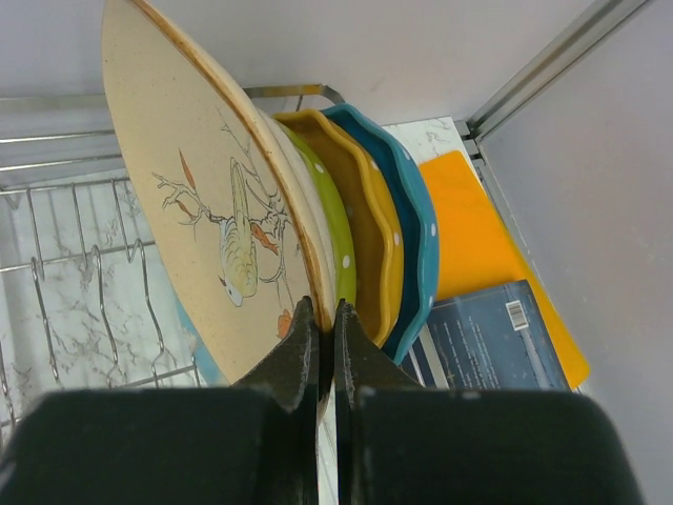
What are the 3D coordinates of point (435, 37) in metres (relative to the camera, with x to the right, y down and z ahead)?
(0.090, -0.191, 0.361)

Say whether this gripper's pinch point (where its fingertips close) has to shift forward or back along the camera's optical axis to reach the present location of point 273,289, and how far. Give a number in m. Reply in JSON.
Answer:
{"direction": "forward", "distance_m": 0.022}

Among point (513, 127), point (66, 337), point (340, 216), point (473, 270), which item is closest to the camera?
point (340, 216)

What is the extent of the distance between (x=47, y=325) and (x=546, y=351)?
18.91 inches

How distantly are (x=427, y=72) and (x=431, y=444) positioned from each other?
439mm

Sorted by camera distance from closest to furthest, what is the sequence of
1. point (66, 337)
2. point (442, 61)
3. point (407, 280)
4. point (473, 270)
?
1. point (407, 280)
2. point (66, 337)
3. point (442, 61)
4. point (473, 270)

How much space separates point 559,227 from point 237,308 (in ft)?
1.514

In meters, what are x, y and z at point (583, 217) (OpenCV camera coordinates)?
(0.294, -0.043, 0.483)

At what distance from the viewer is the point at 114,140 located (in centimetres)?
32.4

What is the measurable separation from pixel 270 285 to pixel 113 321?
23.2cm

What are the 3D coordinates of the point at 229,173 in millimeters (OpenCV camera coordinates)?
(-41, -32, 162)

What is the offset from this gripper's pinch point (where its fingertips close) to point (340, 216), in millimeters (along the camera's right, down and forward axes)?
(5, -40, 66)

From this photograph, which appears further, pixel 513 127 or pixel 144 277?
pixel 513 127

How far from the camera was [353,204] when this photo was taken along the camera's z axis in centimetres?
22.7

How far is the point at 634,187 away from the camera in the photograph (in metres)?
0.426

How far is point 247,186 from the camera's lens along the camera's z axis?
0.157 m

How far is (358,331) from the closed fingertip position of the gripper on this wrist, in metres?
0.039

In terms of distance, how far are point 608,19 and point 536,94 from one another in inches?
4.17

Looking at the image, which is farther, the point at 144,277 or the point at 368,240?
the point at 144,277

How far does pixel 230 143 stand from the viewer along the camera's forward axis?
0.153 metres

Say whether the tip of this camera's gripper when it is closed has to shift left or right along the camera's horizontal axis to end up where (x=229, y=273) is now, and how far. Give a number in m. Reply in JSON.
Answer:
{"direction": "left", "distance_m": 0.046}

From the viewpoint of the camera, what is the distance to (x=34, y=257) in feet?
1.087

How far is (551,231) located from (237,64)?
43.0cm

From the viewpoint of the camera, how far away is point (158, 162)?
0.188m

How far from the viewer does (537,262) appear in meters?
0.551

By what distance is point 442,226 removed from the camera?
472mm

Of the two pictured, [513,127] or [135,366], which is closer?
[135,366]
